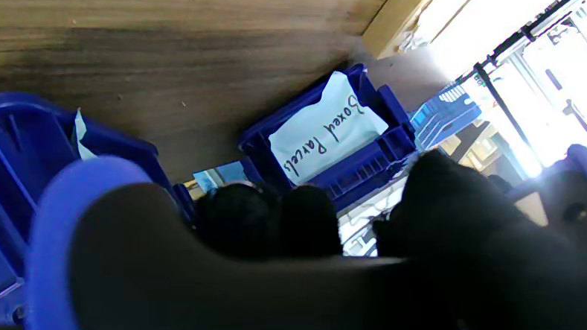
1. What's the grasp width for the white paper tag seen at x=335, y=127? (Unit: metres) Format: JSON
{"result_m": 0.080}
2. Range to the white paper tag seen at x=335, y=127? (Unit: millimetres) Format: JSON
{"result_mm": 500}
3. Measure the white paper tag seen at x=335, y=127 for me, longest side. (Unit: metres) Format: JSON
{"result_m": 0.122}
